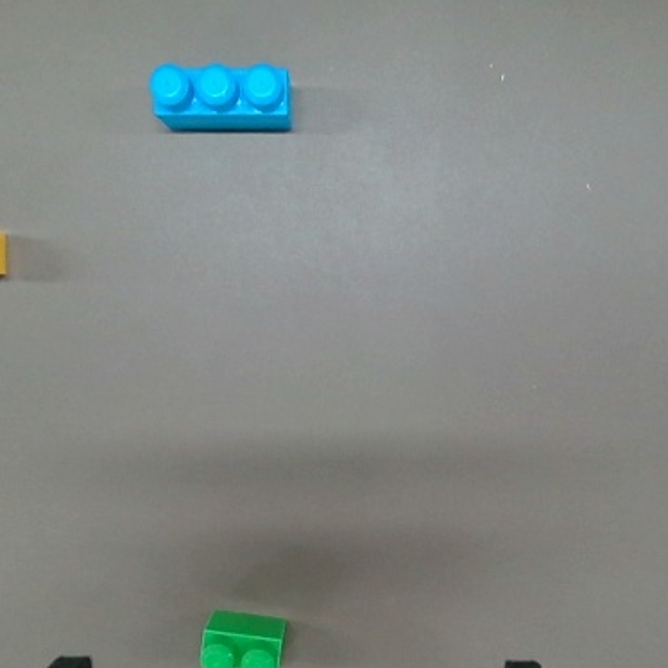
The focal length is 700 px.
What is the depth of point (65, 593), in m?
0.579
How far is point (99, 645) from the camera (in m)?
0.587
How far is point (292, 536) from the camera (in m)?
0.571
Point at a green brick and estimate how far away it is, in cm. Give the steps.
Location: (242, 643)
Endpoints: (200, 640), (282, 651)
Size in pixels = √((282 - 200)² + (651 - 640)²) = 83 px
Actual size ≈ 6.4 cm
Depth = focal length · actual size / size in pixels = 700 · 6.4 / 83 = 54.0 cm
